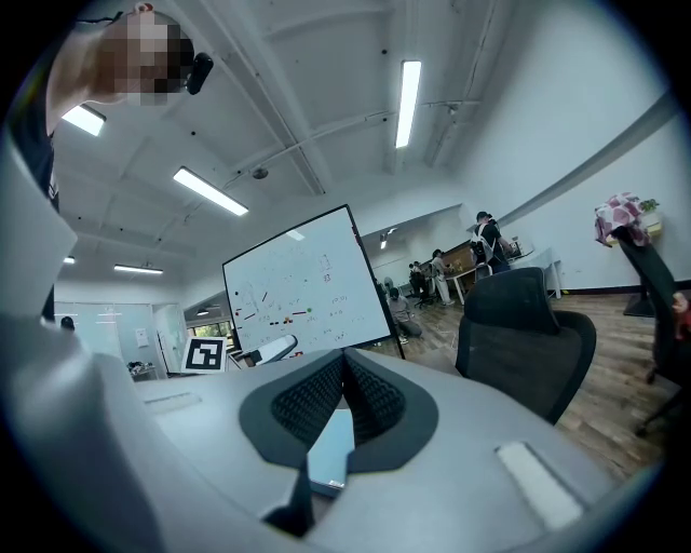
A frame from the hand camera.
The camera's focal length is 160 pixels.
Of the two, the point at (x=289, y=160) and the point at (x=363, y=162), which is closest to the camera? Format: JSON
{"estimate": "point at (x=289, y=160)"}
Quick one: how much further out is the point at (x=369, y=250) than the point at (x=463, y=160), in metres? Format: JSON
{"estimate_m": 2.44}
What's the distance to the point at (x=363, y=121) from the camera position, in metres? Format: JSON
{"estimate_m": 1.62}
How far away from the viewer does the point at (x=276, y=206) sit, in metres? Format: JSON
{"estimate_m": 3.52}
What's the distance to the point at (x=276, y=266) from the camera position, in metres? Format: JSON
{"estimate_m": 1.14}
Could you tell me how far apart the point at (x=363, y=162) and the point at (x=369, y=250) really are, in metres? Format: JSON
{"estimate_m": 2.51}
What is the distance between the point at (x=363, y=121) and the point at (x=276, y=266), measured point to point, in metres? Format: JSON
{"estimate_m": 2.01}
Now find how far the point at (x=463, y=160) is from the point at (x=289, y=160). I need it in metres. Format: JSON
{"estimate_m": 3.31}
